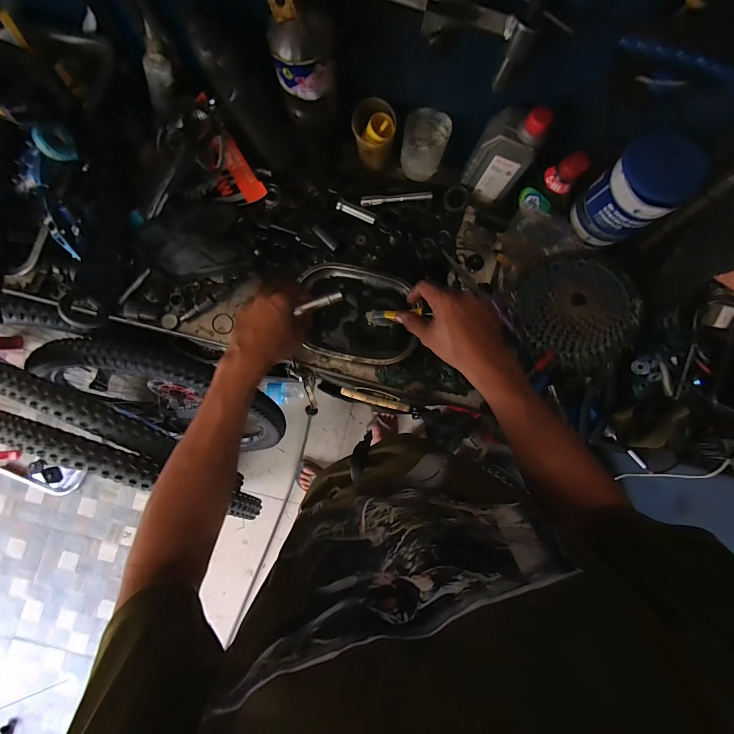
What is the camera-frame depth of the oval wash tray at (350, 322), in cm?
57.4
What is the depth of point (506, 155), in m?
0.503
